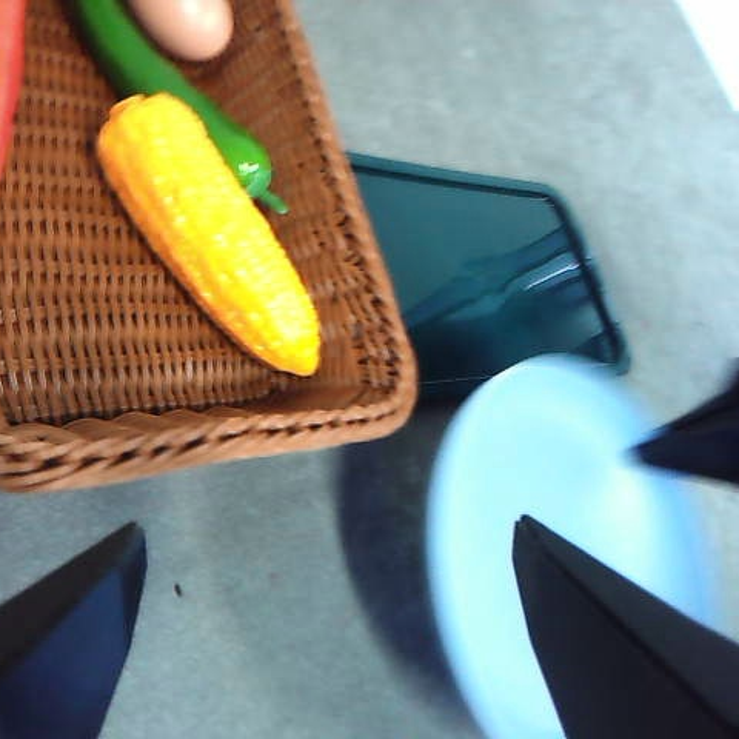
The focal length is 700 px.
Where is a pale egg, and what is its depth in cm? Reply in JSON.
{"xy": [183, 23], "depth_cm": 35.2}
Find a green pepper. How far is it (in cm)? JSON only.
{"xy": [159, 79], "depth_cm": 33.4}
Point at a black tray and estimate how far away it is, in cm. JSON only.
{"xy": [474, 262], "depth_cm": 47.8}
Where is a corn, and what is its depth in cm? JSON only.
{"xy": [214, 231], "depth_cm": 29.4}
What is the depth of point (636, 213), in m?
0.653
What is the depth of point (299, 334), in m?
0.305
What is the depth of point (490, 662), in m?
0.338
